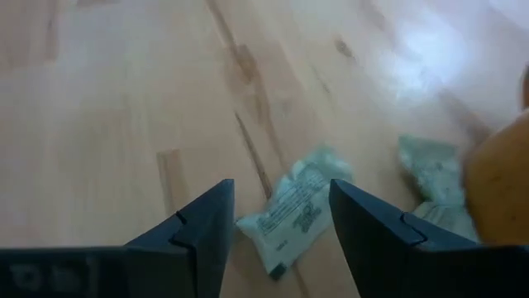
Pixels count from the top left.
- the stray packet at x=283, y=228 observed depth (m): 0.109
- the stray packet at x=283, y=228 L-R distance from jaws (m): 0.002 to the left
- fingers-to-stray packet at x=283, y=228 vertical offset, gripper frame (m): 0.013 down
